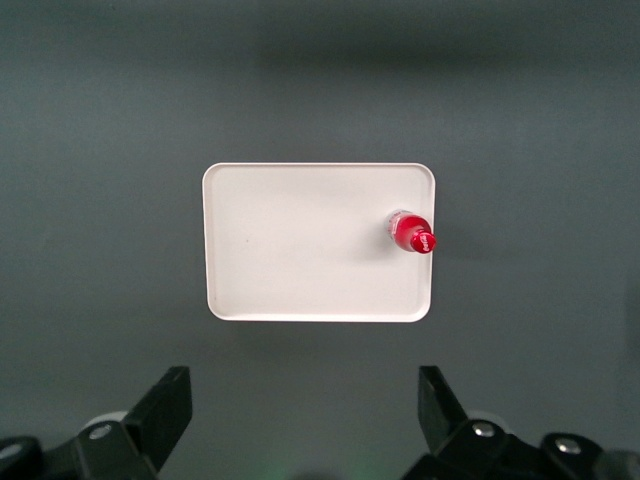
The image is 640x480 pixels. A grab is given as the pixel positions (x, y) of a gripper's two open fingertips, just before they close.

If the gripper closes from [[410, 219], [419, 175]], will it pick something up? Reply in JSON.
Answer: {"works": false, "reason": "misses"}

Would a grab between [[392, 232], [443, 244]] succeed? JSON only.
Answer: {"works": true}

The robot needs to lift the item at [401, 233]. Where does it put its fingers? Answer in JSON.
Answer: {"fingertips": [[412, 257], [421, 214]]}

